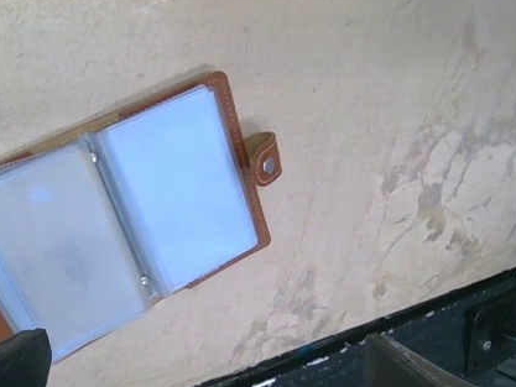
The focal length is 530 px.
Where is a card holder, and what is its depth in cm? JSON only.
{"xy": [141, 182], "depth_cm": 25.6}
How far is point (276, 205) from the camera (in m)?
0.318
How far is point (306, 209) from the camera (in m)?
0.331
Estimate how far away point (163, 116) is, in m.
0.251
